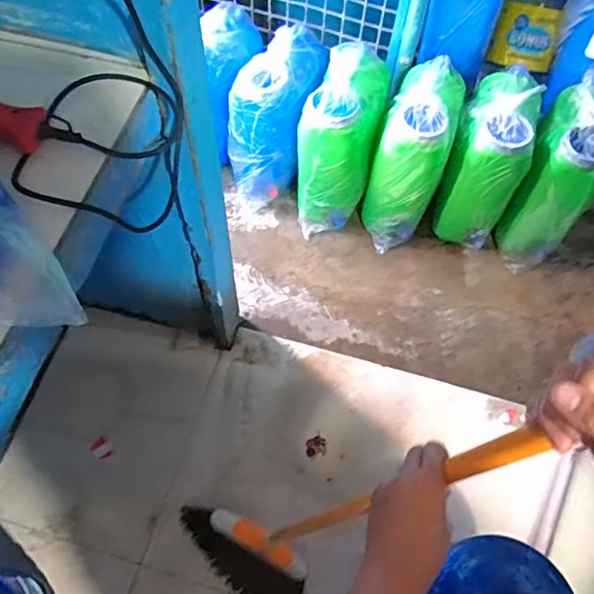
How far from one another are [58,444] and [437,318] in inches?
41.37

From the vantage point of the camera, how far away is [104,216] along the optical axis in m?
0.621

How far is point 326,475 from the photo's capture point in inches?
51.10

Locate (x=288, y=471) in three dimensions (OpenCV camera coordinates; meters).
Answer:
(-0.021, 0.417, 1.303)

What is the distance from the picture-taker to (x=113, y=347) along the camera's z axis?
1384mm

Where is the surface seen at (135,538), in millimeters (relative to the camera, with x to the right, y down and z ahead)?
(-367, 548, 1237)

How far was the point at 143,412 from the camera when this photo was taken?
138.3 cm

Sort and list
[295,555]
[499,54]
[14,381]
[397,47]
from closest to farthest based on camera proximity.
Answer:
[14,381] → [295,555] → [397,47] → [499,54]

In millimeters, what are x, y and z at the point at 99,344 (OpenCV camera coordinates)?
(-499, 120, 1379)

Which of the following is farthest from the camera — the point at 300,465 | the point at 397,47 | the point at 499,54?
the point at 499,54

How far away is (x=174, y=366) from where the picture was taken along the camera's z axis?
139.6cm

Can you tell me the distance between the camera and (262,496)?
4.223 ft

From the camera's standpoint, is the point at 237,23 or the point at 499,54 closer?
the point at 237,23

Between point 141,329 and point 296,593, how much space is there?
2.352 ft

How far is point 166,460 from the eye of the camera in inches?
53.45

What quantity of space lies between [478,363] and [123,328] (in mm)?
950

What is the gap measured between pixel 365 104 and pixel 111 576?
4.159 ft

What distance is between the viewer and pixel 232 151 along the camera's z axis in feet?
5.199

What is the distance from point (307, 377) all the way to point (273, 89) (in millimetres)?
739

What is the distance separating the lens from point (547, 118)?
58.93 inches

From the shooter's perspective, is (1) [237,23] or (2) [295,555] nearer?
(2) [295,555]

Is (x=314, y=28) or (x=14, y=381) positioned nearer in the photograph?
(x=14, y=381)

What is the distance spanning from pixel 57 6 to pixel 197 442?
1.000 meters
